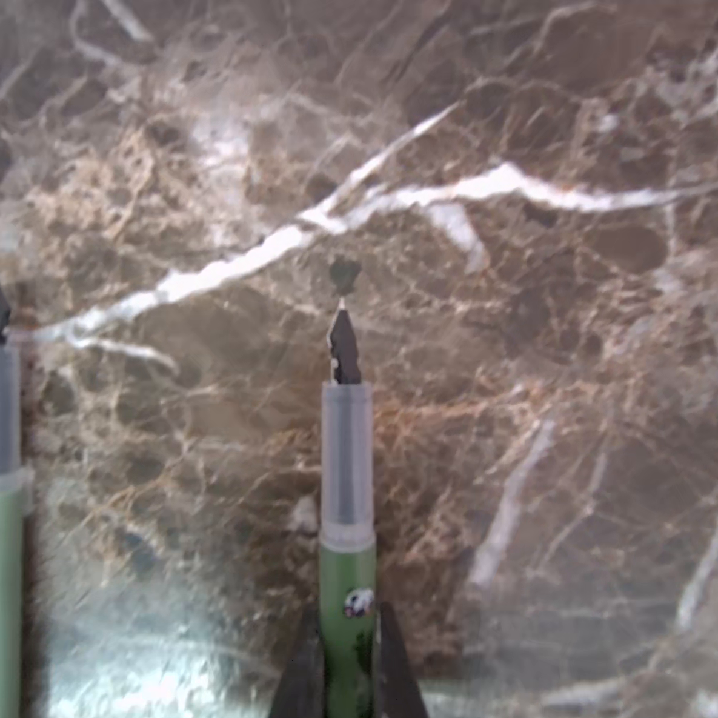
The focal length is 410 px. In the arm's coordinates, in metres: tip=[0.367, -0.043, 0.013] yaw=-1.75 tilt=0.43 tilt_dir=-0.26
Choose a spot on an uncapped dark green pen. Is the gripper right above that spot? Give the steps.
Uncapped dark green pen: pixel (347, 566)
Spot straight below the gripper: (361, 600)
Error right in the picture ≈ -0.004 m
Error up in the picture ≈ 0.015 m
Picture right, in the arm's axes = (cos(yaw), sin(yaw)) = (cos(-1.75), sin(-1.75)) = (-0.178, -0.984)
Picture up, in the arm's axes = (-sin(yaw), cos(yaw)) = (0.984, -0.178)
Move = error right * picture right + error up * picture up = -0.004 * (-0.178, -0.984) + 0.015 * (0.984, -0.178) = (0.015, 0.001) m
New position = tip + move = (0.367, -0.043) + (0.015, 0.001) = (0.382, -0.042) m
Length of the move = sqrt(0.015^2 + 0.001^2) = 0.015 m
Lined up (within 0.02 m)? 0.015 < 0.02, so yes
